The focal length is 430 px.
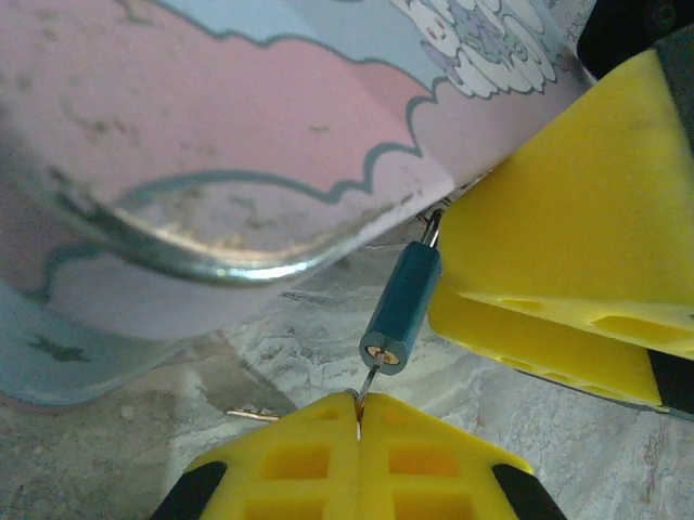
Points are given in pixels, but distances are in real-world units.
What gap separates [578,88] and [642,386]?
0.081 m

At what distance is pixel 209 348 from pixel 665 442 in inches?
10.96

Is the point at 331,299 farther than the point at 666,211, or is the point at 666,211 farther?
the point at 331,299

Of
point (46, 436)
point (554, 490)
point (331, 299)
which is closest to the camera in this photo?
point (46, 436)

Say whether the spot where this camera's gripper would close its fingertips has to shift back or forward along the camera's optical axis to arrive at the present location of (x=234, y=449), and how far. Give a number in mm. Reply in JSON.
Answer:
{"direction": "back", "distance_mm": 25}

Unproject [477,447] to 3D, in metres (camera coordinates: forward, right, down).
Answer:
(0.068, 0.020, 0.030)

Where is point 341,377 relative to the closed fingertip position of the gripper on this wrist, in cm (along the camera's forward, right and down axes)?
(2.8, -0.5, -0.2)

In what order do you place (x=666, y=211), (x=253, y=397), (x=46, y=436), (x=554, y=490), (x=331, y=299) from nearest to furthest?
(x=666, y=211) < (x=46, y=436) < (x=253, y=397) < (x=331, y=299) < (x=554, y=490)

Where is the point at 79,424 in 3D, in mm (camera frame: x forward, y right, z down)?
(78, -51, 30)

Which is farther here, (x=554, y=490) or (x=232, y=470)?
(x=554, y=490)

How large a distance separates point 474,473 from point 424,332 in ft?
0.299

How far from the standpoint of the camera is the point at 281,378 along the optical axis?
0.109 meters

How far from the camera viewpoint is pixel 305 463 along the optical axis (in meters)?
0.072

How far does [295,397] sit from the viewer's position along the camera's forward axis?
109mm

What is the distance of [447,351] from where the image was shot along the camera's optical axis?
0.509 feet

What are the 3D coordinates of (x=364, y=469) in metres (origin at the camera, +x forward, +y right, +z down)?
(0.062, 0.002, 0.031)

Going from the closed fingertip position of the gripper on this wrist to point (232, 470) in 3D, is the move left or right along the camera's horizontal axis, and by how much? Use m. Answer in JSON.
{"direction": "left", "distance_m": 0.019}

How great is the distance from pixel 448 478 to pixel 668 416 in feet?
0.947

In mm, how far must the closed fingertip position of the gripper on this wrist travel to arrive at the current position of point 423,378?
54

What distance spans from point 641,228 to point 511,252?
0.017m

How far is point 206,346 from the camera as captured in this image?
0.100m

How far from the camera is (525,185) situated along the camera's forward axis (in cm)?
6.3

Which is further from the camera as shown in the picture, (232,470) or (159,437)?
(159,437)

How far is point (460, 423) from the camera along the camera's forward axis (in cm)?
14.4

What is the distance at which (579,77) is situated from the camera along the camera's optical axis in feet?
0.397

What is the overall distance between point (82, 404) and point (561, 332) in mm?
115

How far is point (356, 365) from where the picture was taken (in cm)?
12.6
